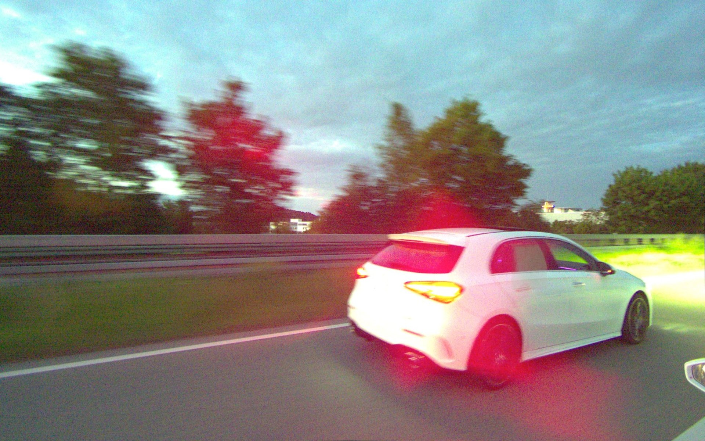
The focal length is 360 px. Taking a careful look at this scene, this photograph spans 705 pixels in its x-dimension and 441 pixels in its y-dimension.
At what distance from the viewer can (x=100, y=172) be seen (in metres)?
17.1

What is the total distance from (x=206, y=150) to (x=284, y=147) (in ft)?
14.2

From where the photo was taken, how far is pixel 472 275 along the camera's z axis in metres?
3.28

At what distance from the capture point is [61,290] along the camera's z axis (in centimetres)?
567

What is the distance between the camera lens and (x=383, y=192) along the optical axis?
23.9 metres

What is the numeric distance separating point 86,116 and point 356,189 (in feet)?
48.9

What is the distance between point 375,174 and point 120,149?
1425cm

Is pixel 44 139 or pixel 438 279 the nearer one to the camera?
pixel 438 279

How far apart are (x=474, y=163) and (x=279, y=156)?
1597 cm

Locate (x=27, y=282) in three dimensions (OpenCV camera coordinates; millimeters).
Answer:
(-5327, 929, 5882)

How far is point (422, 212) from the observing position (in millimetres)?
30160

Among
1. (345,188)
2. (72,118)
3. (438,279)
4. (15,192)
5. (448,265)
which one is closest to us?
(438,279)

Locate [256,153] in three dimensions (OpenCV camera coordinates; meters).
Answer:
(-5.18, -3.51, 18.96)

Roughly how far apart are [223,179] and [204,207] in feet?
5.59

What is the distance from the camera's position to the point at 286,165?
21.5 m

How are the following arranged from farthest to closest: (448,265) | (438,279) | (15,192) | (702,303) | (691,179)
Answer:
(691,179)
(15,192)
(702,303)
(448,265)
(438,279)

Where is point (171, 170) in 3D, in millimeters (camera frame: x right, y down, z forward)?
(-9356, -2562, 18445)

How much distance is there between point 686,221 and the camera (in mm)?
50901

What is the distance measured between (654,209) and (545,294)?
5403 centimetres

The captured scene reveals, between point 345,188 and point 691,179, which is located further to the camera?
point 691,179

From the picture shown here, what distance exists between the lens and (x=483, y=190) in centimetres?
2987

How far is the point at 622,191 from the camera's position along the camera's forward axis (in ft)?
161

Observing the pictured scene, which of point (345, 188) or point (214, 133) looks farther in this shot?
point (345, 188)
